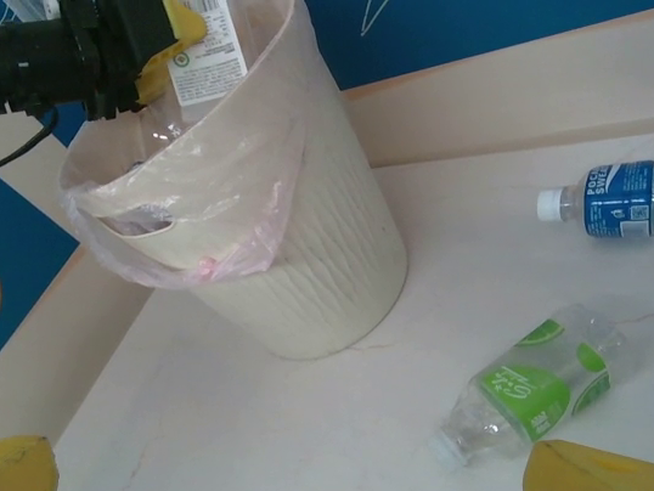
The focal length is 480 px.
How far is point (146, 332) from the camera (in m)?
0.765
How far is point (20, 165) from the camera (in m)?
0.711
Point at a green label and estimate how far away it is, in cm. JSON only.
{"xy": [529, 395], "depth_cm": 34.0}
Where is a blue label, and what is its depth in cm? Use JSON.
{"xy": [618, 202], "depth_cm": 39.5}
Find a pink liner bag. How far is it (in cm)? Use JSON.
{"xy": [248, 230], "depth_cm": 37.4}
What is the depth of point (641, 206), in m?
0.386
